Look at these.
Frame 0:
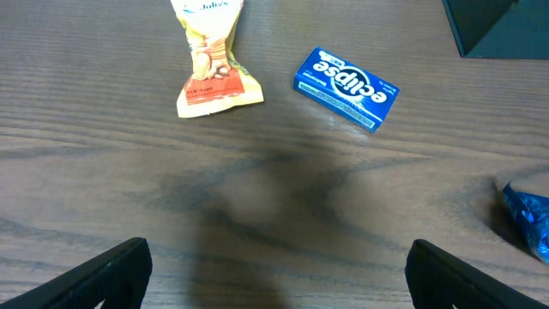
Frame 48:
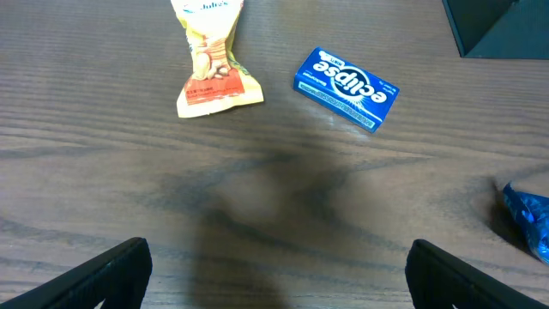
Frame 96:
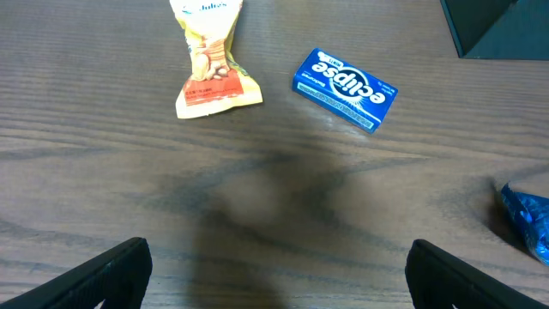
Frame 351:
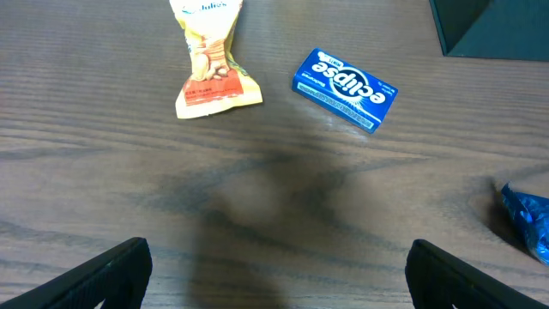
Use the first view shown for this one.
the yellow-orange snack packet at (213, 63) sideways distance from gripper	left: 4.8 centimetres
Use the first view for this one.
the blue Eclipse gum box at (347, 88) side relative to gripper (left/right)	right
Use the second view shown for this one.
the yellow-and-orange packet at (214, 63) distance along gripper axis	14.8 centimetres
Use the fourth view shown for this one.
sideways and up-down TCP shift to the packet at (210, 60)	left: 5.0 centimetres, up: 4.4 centimetres
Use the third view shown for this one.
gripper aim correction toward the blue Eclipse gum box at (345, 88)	right: 5.3 centimetres, up: 2.3 centimetres
